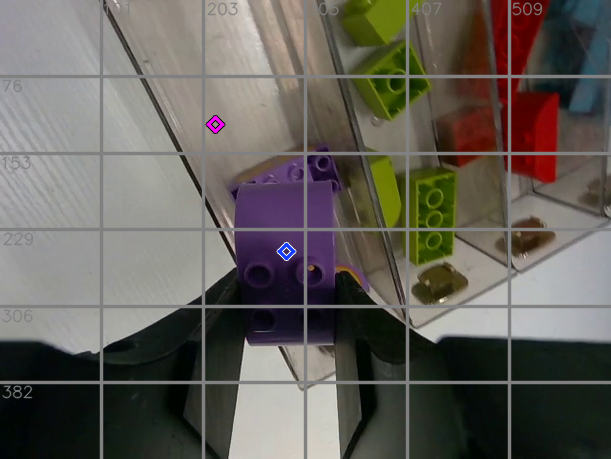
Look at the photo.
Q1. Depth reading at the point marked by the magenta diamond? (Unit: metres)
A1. Roughly 0.212 m.

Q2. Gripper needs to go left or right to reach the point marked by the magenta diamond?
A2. I'd say left.

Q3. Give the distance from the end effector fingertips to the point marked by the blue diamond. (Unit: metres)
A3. The point marked by the blue diamond is 0.031 m away.

